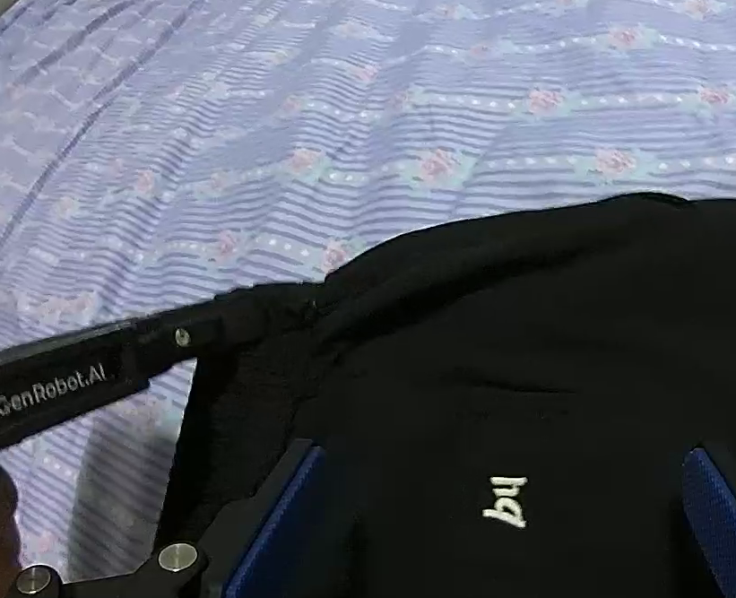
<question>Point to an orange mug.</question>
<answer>no orange mug in view</answer>
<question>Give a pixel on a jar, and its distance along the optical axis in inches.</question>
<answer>no jar in this image</answer>
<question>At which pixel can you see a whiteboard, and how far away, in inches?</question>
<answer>no whiteboard in this image</answer>
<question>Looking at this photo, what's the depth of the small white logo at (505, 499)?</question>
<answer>5.3 in</answer>
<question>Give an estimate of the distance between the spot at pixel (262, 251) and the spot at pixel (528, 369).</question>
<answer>6.9 in</answer>
